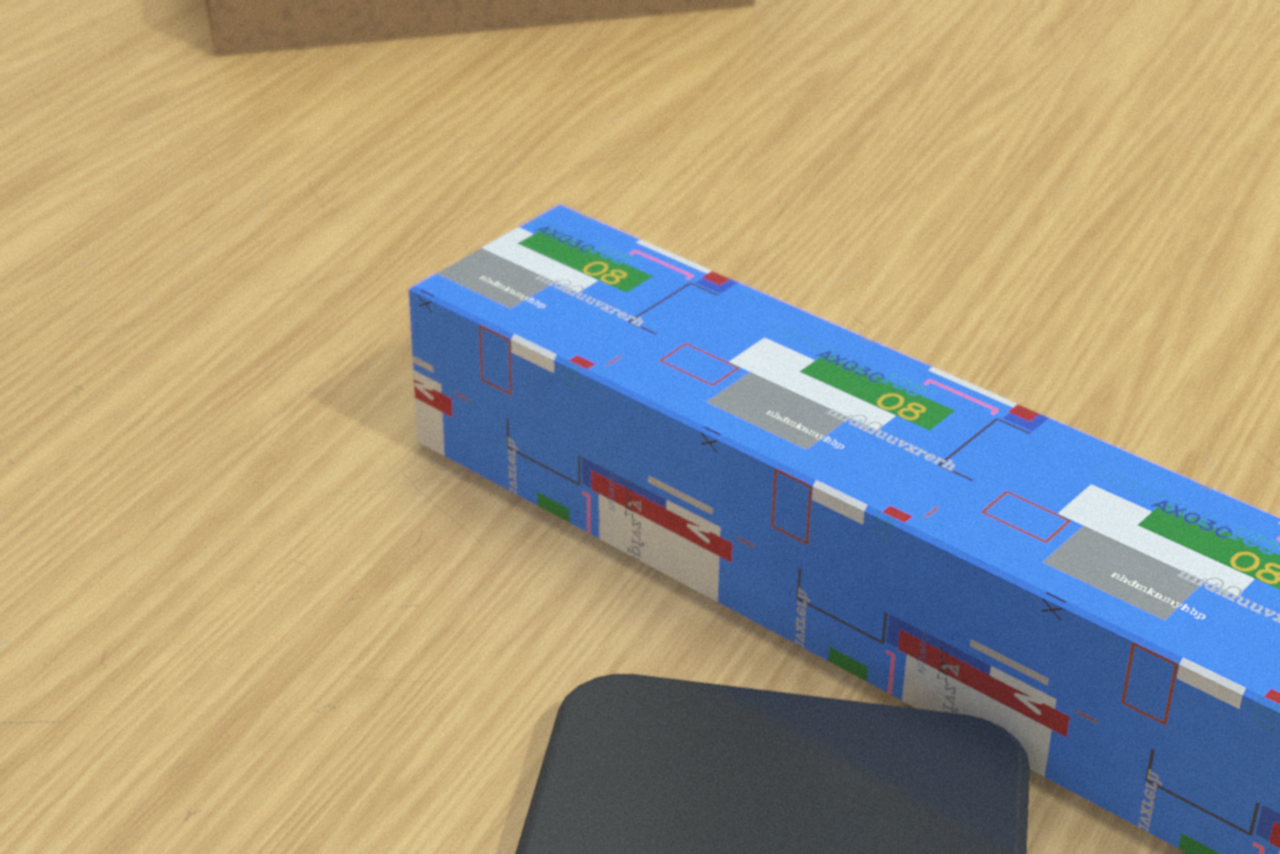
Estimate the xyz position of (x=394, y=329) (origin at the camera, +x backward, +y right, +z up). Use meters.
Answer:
(-0.467, -0.052, 0.020)

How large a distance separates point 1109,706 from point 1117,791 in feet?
0.053

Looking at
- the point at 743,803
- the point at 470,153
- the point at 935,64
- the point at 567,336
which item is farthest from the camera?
the point at 935,64

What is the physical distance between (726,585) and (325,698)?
72mm

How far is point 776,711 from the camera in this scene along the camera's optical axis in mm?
359

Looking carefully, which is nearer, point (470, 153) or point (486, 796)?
point (486, 796)

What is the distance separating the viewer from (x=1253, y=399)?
448 mm

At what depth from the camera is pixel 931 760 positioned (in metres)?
0.350

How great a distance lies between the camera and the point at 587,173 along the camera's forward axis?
52.3 centimetres

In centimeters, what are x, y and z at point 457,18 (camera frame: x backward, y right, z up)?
(-58.1, -4.8, 10.7)

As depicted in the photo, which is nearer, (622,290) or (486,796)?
(486,796)

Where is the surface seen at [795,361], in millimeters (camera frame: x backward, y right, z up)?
(-392, 27, 12)

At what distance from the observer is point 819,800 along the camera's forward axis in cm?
34.3

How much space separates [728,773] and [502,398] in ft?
0.307

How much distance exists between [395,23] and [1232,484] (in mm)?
261

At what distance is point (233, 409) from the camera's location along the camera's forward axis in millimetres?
442

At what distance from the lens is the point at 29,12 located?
1.944 feet

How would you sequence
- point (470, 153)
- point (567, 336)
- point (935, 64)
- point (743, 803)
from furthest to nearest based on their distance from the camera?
point (935, 64), point (470, 153), point (567, 336), point (743, 803)

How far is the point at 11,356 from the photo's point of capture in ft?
1.499

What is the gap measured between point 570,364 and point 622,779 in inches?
3.17

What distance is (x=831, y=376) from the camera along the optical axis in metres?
0.389

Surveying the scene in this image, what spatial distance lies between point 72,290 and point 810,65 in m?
0.200
